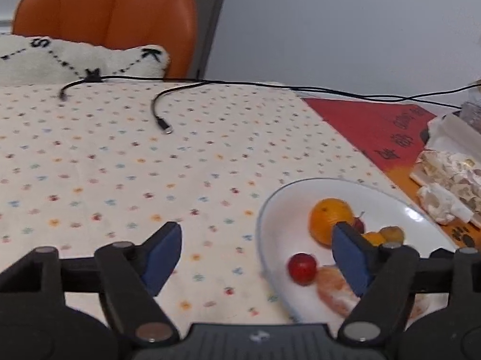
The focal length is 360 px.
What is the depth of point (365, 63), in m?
1.08
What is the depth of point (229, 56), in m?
1.74
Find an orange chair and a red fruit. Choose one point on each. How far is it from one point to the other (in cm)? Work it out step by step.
Orange chair: pixel (110, 8), depth ~ 80.4 cm
Red fruit: pixel (302, 268), depth ~ 26.2 cm
Gap in the image plane ~ 61.2 cm
Depth gap = 80.4 - 26.2 = 54.2 cm
Distance = sqrt(gap in the image plane**2 + depth gap**2) = sqrt(61.2**2 + 54.2**2) = 81.8 cm
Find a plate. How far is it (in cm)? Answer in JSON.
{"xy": [286, 207], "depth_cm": 30.9}
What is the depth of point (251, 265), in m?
0.28
